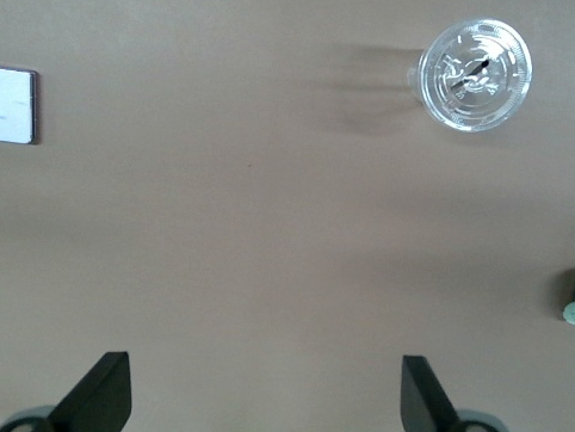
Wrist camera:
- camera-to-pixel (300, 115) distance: 55.2 cm
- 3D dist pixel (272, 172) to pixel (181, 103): 13.7 cm
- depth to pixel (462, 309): 61.8 cm
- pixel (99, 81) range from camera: 54.7 cm
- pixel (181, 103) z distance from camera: 55.1 cm
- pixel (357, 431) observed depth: 67.3 cm
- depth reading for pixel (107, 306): 62.7 cm
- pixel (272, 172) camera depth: 57.2 cm
